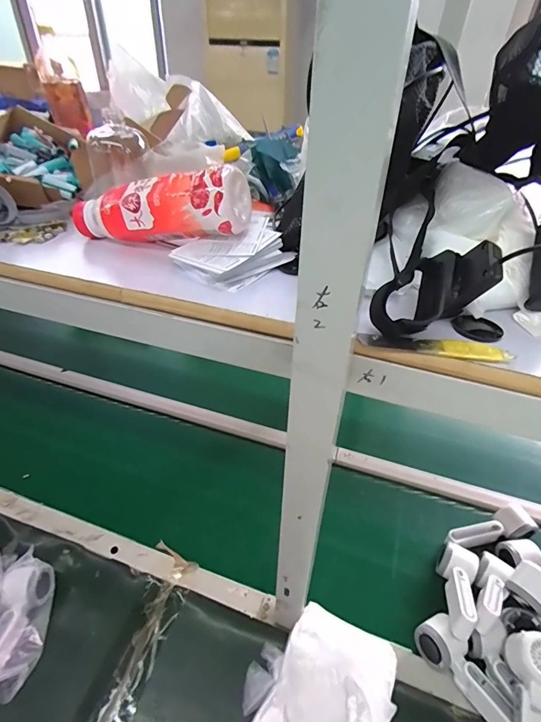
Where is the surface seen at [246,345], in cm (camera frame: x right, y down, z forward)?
(-2.1, -1.4, 34.6)

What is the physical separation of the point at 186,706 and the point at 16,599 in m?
0.301

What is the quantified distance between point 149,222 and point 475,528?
0.749 meters

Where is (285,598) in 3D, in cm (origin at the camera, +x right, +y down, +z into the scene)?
(2.2, 33.1, 55.1)

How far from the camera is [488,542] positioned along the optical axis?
714 mm

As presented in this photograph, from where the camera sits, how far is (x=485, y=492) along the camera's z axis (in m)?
0.797

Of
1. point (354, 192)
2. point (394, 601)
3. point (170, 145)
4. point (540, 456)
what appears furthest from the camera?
point (540, 456)

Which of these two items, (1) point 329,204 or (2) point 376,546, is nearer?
(1) point 329,204

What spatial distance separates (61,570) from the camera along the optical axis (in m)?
0.677

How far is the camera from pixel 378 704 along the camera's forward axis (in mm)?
494

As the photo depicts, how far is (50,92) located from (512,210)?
3.034 feet

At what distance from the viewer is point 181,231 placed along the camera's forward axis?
0.396 meters

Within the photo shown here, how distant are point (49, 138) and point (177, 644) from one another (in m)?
0.802

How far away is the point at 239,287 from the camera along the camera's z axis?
371mm

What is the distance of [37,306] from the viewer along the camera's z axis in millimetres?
413

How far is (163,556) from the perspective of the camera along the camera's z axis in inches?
27.86

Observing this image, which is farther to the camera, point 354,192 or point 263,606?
point 263,606

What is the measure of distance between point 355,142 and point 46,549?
2.625 ft

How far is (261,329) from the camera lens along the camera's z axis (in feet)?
1.084

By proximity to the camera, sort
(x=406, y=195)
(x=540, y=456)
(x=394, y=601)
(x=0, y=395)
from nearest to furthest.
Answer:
(x=406, y=195) → (x=394, y=601) → (x=540, y=456) → (x=0, y=395)

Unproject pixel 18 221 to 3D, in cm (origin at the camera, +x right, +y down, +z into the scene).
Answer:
(-30.7, -17.1, 47.7)

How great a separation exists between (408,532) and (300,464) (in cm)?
56.0
